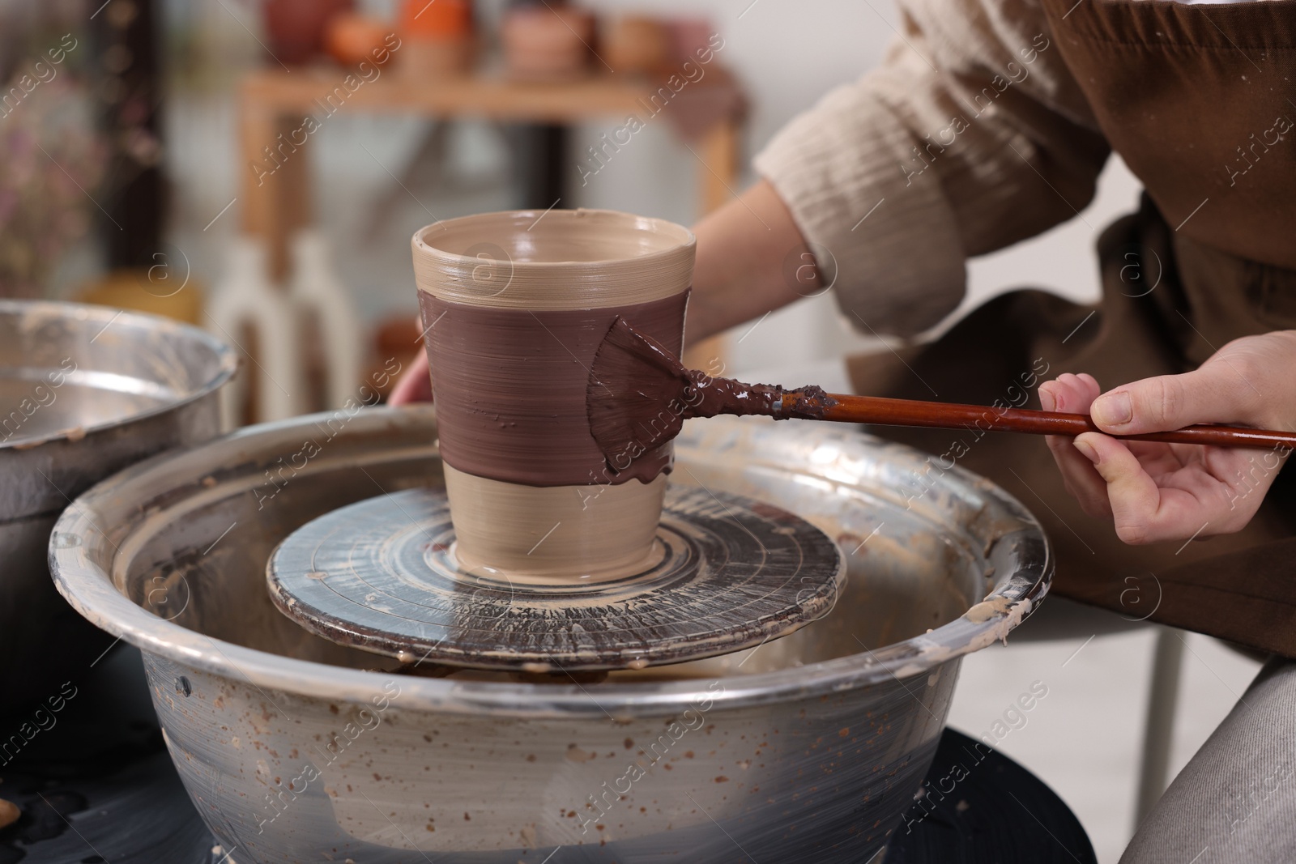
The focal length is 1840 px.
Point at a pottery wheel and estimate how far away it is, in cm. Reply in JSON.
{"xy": [555, 626], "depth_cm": 65.7}
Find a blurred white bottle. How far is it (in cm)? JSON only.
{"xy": [257, 336], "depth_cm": 202.3}
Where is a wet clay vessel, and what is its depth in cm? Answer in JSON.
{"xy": [539, 378], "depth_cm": 66.8}
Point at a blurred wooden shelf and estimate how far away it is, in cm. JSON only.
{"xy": [450, 101], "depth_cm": 194.2}
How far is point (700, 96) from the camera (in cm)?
190.9
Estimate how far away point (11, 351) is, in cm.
92.5
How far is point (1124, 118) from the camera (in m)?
0.770
